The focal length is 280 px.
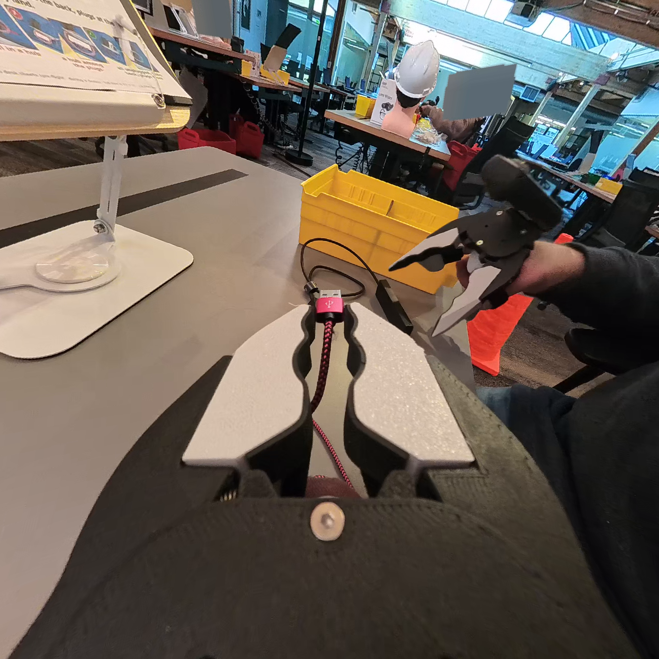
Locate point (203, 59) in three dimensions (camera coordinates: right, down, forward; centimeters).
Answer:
(-91.4, -195.6, 200.4)

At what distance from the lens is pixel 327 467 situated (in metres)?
0.235

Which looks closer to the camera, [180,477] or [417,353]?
[180,477]

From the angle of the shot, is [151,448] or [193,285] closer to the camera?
[151,448]

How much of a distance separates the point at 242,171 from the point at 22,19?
1.799 feet

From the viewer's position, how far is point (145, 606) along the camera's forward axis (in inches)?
1.57

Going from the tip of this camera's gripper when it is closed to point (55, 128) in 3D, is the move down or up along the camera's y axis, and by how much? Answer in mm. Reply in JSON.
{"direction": "up", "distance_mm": 145}

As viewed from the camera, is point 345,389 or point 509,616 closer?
point 509,616

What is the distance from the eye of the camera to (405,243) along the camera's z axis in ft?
1.470

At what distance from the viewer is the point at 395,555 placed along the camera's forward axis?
4.5 centimetres

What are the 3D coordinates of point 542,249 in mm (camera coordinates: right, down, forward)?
(252, -95, 328)

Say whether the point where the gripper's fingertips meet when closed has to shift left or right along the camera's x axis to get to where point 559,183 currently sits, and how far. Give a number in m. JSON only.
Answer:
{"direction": "right", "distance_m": 3.310}

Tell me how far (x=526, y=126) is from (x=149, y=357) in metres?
2.819

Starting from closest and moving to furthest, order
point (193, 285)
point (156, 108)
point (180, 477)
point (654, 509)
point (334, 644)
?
point (334, 644)
point (180, 477)
point (654, 509)
point (156, 108)
point (193, 285)

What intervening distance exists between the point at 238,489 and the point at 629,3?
26.635 feet

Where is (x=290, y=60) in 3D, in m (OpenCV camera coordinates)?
(-0.709, -4.847, 4.989)

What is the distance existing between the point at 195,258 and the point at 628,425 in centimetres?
51.2

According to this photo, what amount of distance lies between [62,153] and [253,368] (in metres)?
3.118

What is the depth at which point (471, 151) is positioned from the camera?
85.30 inches

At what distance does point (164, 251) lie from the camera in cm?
38.7

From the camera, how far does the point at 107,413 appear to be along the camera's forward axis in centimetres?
22.2

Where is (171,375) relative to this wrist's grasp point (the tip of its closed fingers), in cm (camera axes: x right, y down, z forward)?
(-14.9, 5.3, 11.7)

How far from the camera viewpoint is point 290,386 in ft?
0.268

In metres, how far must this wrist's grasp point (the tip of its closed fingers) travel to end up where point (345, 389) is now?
0.174

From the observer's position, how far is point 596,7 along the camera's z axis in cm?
460.8

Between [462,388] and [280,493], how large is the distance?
0.186 m

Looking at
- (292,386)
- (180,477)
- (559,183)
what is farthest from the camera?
(559,183)
